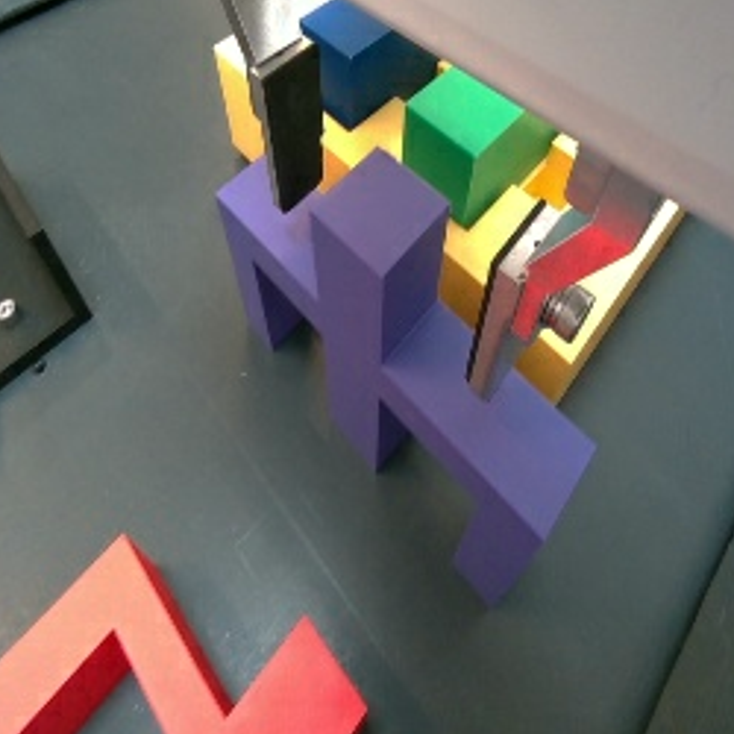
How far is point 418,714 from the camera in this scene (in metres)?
0.17

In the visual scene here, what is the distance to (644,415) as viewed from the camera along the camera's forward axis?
222 mm

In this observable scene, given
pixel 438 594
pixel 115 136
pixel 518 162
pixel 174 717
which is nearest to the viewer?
pixel 174 717

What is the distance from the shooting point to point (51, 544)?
193 mm

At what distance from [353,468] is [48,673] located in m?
0.12

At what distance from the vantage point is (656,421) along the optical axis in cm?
22.0

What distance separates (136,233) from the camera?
0.888 ft

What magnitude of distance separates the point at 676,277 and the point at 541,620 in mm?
172

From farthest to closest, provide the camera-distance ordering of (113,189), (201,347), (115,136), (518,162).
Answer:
(115,136) > (113,189) > (201,347) > (518,162)

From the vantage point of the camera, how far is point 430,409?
145mm

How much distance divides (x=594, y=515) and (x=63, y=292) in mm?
266

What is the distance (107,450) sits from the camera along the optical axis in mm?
211

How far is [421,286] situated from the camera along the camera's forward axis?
0.15 metres

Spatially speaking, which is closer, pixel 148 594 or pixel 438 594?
pixel 148 594

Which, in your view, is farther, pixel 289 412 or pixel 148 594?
pixel 289 412

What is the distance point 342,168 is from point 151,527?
0.492 ft

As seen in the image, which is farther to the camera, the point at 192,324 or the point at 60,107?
the point at 60,107

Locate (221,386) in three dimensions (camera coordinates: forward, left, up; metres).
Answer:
(0.226, 0.072, -0.007)

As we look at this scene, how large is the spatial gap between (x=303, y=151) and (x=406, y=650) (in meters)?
0.15

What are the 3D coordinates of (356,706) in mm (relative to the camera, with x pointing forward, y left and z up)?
(143, 3, -80)

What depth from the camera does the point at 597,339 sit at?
21.6 cm

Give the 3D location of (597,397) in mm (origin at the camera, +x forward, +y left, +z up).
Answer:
(226, -113, -11)

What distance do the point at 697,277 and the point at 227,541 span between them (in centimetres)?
27.0
